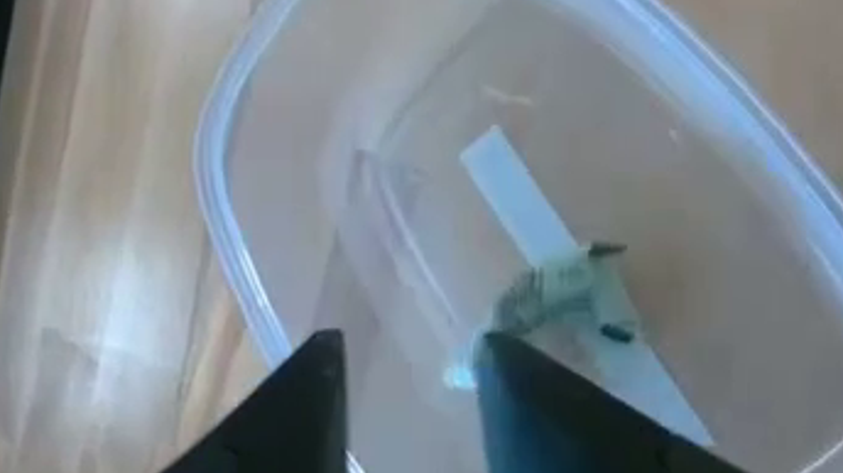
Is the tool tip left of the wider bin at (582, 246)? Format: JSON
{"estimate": true}

